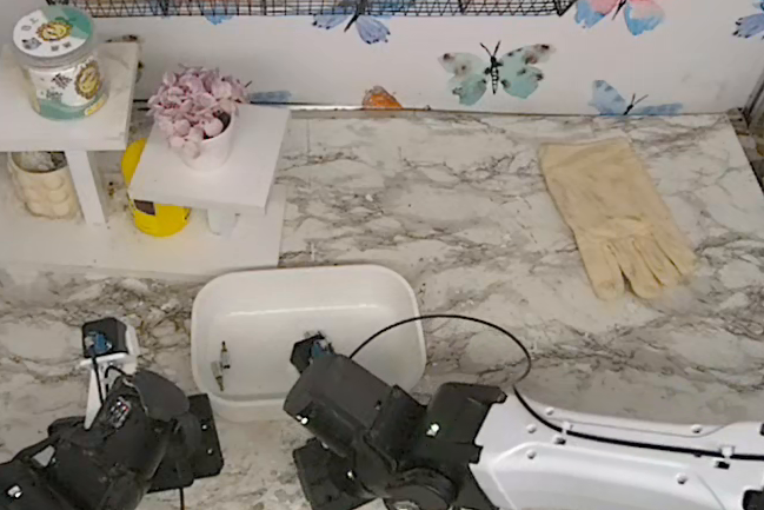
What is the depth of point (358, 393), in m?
0.654
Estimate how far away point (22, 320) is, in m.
1.029
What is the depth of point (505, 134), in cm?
121.5
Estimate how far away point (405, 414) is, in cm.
66.2
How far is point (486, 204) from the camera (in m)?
1.138
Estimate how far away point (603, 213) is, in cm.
111.4
